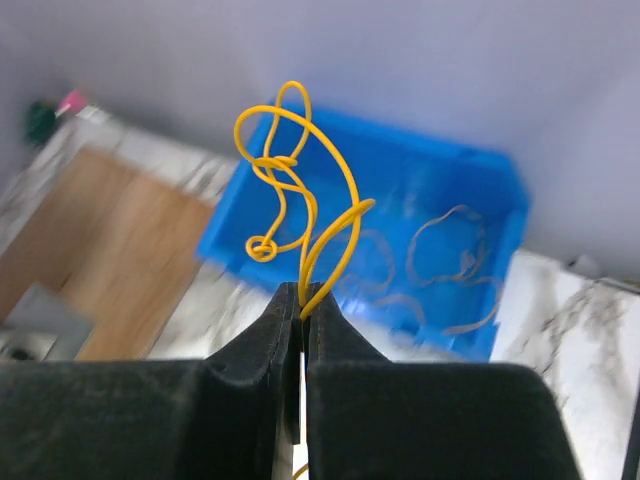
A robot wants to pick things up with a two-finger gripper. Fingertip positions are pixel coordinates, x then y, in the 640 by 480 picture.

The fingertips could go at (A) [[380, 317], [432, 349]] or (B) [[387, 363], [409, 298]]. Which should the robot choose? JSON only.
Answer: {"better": "B", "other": "too_narrow"}

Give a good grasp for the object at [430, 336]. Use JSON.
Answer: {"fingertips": [[395, 355], [410, 309]]}

